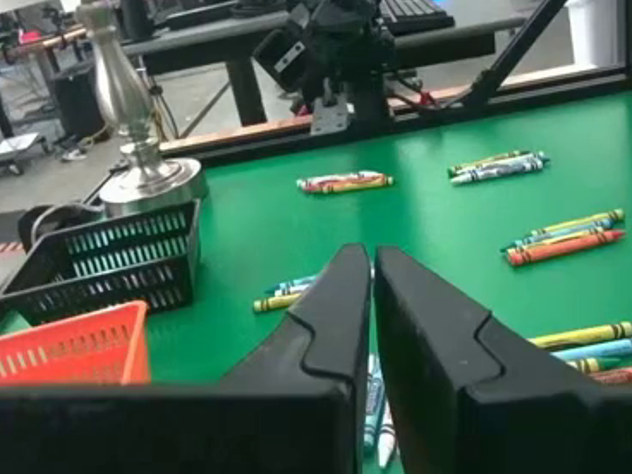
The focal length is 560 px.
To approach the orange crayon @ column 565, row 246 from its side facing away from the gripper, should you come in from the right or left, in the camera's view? Right.
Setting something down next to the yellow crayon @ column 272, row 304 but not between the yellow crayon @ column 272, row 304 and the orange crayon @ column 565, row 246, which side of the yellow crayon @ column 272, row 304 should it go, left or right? Left.
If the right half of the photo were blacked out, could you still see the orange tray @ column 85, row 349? Yes.
